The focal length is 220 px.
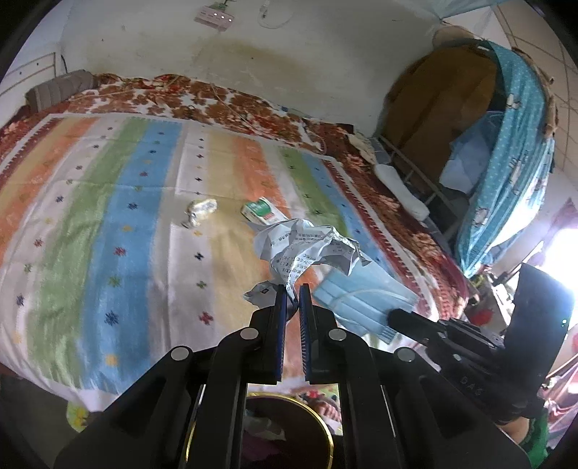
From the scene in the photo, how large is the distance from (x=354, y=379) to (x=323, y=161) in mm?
1018

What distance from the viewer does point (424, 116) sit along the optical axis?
959mm

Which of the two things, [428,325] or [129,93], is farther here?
[129,93]

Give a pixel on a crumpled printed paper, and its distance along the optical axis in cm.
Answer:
(307, 249), 11.5 cm

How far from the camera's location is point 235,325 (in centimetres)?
30.6

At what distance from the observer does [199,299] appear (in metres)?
0.31

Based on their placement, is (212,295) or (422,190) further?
(422,190)

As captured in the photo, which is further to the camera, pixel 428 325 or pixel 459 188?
pixel 459 188

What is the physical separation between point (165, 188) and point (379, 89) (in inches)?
53.55

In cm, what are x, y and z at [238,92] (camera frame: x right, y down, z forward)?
(-27.9, -76.5, 95.6)

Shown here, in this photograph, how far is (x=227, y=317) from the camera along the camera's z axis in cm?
31.0

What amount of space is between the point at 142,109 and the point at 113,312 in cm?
80.8

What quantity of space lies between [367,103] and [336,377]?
1.51 metres

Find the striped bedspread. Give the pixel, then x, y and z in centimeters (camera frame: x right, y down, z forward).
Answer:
(119,224), at (-32.0, -2.7, 32.0)

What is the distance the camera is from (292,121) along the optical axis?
3.437ft

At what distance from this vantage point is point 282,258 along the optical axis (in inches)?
4.58

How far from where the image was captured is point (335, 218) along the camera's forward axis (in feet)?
2.19

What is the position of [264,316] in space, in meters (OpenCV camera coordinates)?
(-0.012, 0.035, 0.094)

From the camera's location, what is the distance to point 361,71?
99.8cm
